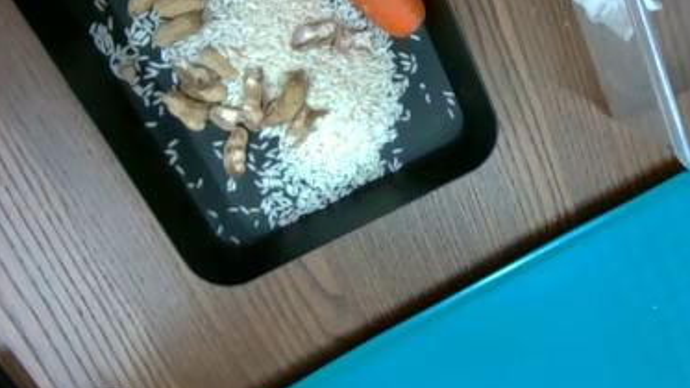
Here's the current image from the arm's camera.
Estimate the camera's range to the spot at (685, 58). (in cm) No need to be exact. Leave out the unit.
36
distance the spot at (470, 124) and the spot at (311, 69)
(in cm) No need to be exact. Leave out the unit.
10
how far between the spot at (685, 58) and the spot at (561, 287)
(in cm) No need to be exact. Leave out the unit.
17
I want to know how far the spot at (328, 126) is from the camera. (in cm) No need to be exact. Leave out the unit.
35
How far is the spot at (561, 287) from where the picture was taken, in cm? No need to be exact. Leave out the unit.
39
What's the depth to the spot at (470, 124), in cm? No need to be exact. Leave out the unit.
35
